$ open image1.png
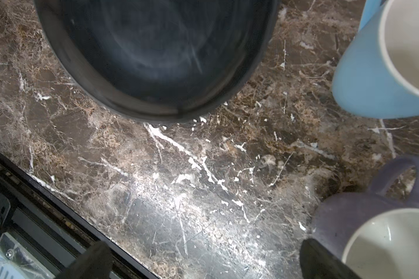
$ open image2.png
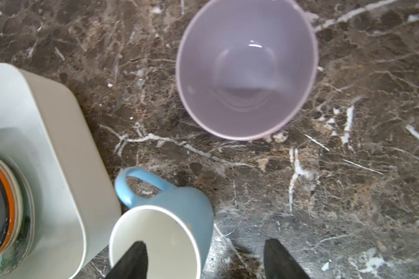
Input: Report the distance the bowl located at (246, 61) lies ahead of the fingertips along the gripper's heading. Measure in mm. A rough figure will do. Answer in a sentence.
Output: It's 156 mm.
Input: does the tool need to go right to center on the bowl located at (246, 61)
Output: Yes
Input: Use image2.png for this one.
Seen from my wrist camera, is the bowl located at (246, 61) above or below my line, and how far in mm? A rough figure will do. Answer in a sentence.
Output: Nudge it 62 mm up.
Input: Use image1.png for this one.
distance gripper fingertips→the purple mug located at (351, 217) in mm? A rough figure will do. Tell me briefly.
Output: Estimated at 123 mm.
